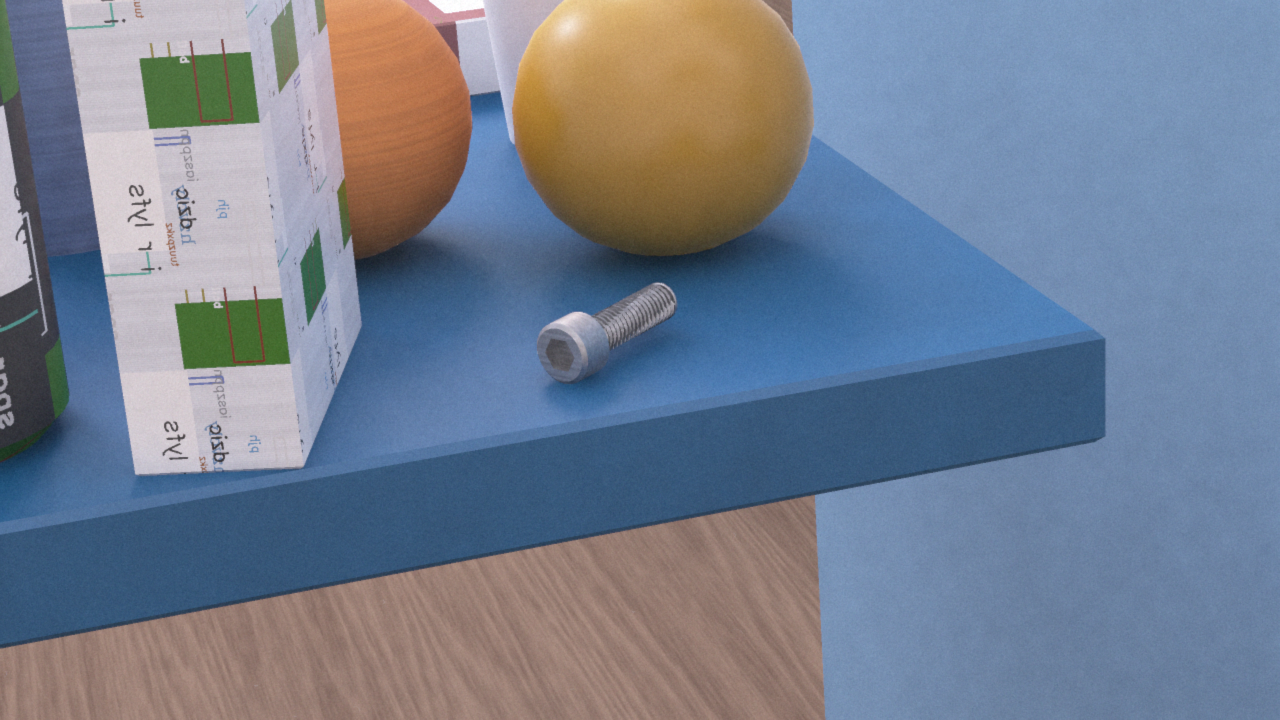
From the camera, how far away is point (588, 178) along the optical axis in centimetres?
64.3

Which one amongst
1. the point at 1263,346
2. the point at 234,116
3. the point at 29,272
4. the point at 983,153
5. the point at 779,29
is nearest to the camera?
the point at 234,116

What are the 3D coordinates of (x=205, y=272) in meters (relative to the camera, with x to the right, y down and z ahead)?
(-0.095, -0.019, 0.537)

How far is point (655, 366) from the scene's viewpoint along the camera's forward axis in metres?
0.598

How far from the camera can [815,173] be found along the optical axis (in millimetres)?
740

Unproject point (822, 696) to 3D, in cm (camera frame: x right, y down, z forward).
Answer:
(12.6, 23.2, 169.8)

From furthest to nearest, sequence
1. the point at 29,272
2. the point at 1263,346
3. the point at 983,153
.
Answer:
the point at 983,153 > the point at 1263,346 > the point at 29,272

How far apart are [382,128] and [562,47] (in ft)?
0.172

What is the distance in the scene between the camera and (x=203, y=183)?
0.530 metres

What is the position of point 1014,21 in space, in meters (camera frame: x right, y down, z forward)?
(0.163, -0.147, 1.069)

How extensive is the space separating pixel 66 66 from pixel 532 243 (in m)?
0.140

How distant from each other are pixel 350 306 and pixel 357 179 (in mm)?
45

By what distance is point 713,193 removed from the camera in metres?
0.642

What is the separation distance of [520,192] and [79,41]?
0.238m

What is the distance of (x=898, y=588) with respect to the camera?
4.387 ft

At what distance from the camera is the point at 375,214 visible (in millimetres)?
661

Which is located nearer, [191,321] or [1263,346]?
[191,321]

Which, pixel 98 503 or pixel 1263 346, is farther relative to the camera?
pixel 1263 346

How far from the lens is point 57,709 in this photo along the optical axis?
1756mm

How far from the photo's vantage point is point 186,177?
1.737 feet

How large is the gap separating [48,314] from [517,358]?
0.114 metres

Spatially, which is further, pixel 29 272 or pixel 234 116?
pixel 29 272

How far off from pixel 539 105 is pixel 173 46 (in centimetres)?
14.8
